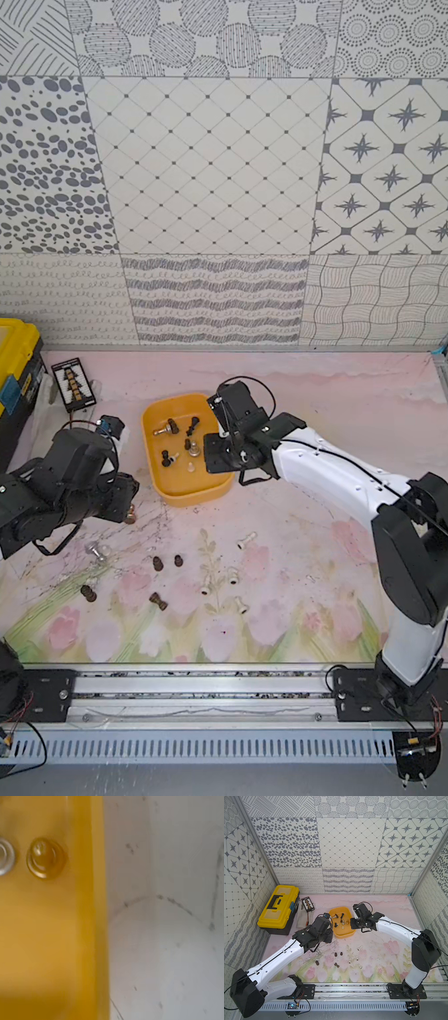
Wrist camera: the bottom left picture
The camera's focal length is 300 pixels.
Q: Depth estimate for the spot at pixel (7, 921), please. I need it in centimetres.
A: 20.0 centimeters.
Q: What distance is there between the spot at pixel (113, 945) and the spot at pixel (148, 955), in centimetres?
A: 2.1 centimeters.
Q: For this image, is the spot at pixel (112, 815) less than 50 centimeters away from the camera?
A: Yes.
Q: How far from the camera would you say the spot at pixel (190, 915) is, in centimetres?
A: 21.5 centimeters.
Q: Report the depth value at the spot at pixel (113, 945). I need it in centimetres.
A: 21.0 centimeters.
